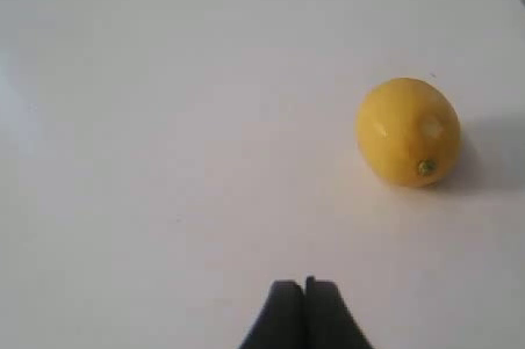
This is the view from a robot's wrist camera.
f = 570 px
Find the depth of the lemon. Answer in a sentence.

The camera is separated from the lemon by 282 mm.

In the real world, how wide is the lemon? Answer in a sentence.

For the lemon, the width is 54 mm.

